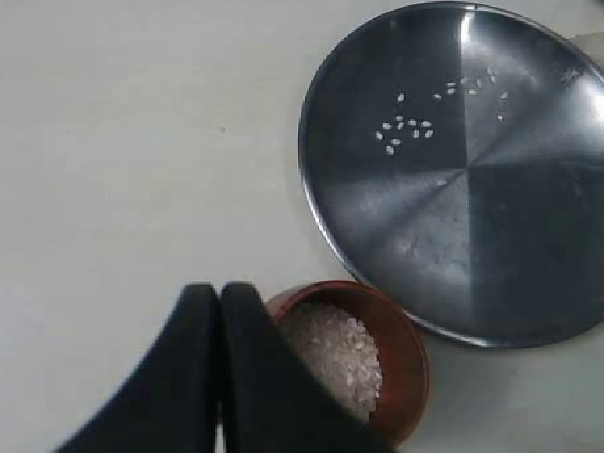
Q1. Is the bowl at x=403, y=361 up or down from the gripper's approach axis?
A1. You'd move down.

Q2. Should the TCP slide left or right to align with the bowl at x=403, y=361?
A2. Right, judging by the image.

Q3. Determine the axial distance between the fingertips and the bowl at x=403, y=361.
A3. The bowl at x=403, y=361: 13.1 centimetres.

